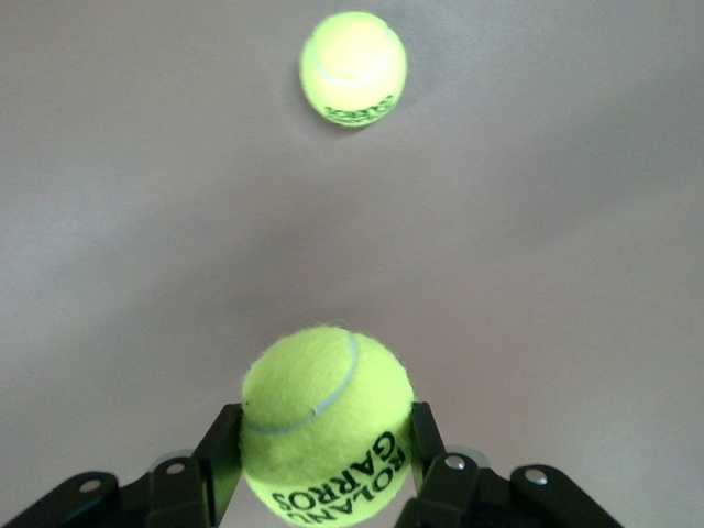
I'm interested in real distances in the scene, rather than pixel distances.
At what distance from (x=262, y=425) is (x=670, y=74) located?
0.364 m

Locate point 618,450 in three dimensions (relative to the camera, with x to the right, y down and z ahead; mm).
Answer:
(260, 182, 415)

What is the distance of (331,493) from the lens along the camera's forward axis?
121mm

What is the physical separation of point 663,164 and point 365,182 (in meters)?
0.232

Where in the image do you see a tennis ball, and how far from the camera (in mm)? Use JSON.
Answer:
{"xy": [326, 422], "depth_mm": 122}

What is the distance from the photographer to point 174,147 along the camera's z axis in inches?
12.41

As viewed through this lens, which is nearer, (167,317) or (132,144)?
(132,144)

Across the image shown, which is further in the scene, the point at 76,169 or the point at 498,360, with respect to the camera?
the point at 498,360

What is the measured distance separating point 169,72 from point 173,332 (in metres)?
0.206

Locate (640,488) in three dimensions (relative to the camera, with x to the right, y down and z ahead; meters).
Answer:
(0.292, 0.228, 0.431)

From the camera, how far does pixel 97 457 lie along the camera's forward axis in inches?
15.80

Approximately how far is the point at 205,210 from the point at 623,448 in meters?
0.448

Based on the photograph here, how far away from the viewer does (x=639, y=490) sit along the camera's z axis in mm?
431

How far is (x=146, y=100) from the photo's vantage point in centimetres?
30.4

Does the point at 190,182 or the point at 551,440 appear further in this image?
the point at 551,440

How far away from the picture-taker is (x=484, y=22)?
0.962 feet

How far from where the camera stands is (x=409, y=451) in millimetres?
141

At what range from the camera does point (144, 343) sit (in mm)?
365
